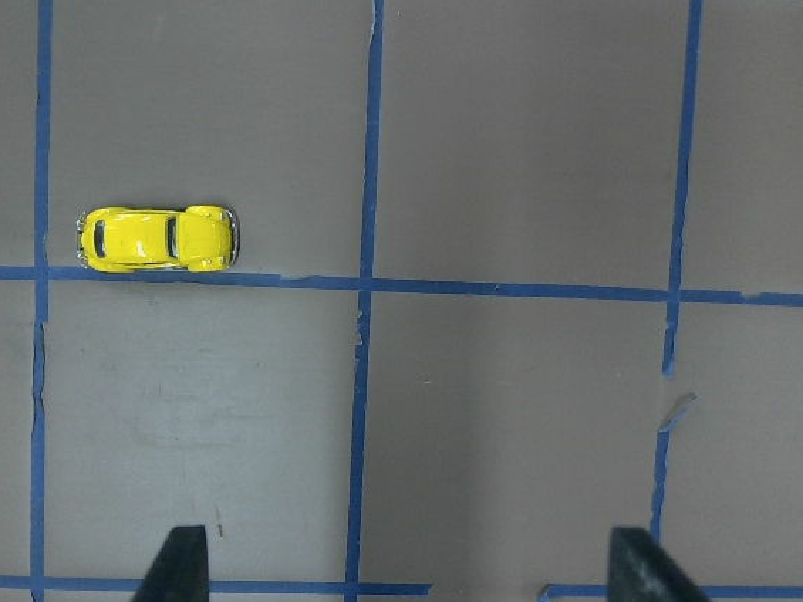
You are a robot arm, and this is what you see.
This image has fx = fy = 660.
(1) how much to nudge the hand left or right for the car
I need it in mm.
Solution: left 175 mm
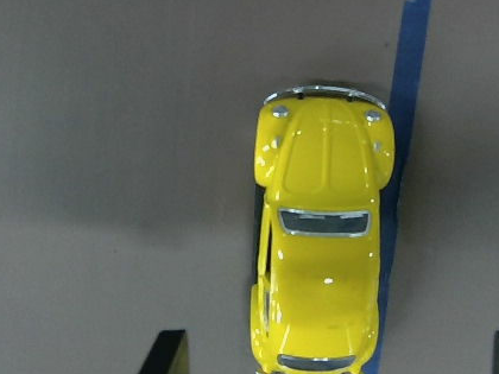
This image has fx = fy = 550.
(2) how much to nudge the hand left or right for the car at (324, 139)
I need it in mm.
Solution: left 3 mm
